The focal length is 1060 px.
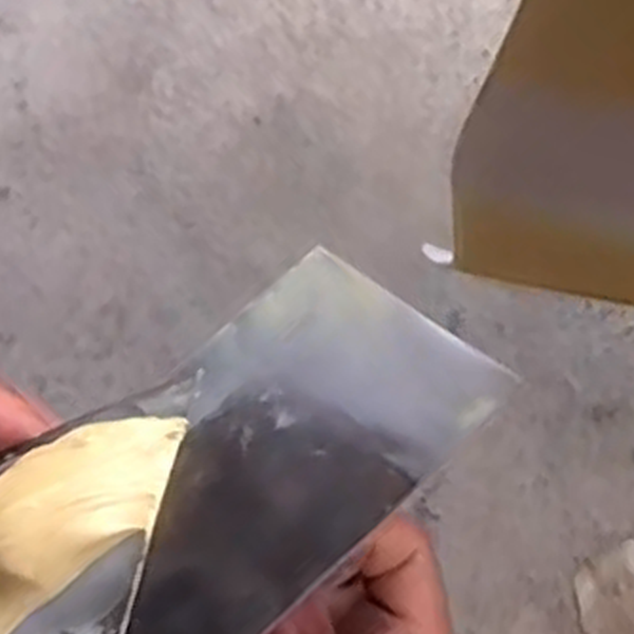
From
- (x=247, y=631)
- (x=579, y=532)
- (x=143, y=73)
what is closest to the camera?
(x=247, y=631)

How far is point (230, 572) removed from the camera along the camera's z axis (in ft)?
0.929

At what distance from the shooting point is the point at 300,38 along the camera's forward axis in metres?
0.989

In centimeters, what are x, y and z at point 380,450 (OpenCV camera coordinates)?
(1.7, 3.6, 28.7)

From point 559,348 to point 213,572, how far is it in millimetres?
659

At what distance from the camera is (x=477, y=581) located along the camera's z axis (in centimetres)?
83.1

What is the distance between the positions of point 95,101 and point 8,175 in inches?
4.18

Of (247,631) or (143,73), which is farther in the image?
(143,73)

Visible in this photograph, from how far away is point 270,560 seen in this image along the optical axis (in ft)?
0.926

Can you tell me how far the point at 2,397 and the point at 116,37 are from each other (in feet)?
2.487

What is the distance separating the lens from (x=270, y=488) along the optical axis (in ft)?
0.953

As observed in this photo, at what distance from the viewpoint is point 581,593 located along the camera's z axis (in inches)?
31.83

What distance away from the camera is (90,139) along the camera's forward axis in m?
0.937

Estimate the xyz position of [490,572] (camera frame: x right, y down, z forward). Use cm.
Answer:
(13.7, 20.1, 83.3)

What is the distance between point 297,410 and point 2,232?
2.144 feet

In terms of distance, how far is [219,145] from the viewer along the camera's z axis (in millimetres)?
934

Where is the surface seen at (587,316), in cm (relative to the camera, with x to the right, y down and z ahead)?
(23.0, -0.1, 90.0)

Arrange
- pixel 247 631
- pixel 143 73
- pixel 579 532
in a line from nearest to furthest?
pixel 247 631, pixel 579 532, pixel 143 73

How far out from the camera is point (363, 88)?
3.166ft

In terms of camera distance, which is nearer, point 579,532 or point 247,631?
point 247,631

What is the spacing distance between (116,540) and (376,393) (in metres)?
0.089
